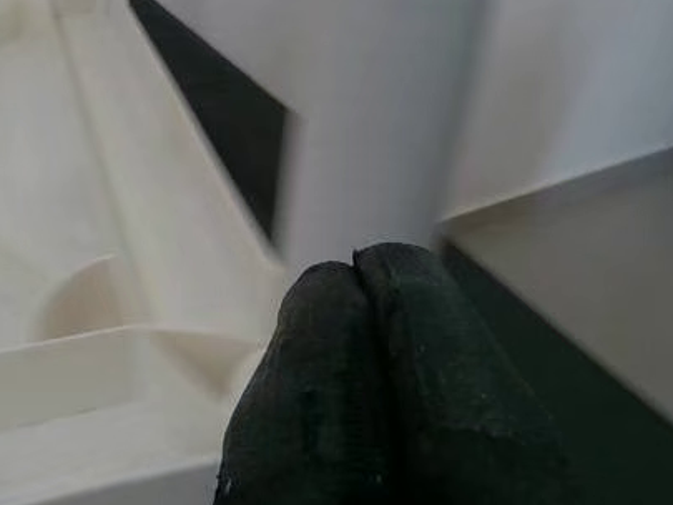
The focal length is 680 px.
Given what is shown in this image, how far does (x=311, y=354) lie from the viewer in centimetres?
7.0

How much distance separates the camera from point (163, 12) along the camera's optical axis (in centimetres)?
60.6

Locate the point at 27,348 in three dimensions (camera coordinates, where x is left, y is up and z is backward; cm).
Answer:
(7.1, -2.2, -15.6)

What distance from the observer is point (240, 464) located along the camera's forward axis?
6.6 centimetres

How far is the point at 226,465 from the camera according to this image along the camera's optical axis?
0.067 metres

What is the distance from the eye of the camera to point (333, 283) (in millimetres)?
85

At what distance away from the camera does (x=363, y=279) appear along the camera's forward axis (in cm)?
8.7

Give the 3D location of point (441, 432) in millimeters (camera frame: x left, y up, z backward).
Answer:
(-9, -16, -63)

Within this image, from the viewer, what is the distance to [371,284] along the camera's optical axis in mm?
84

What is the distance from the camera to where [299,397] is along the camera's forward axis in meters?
0.065

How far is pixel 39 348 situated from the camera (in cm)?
15.6
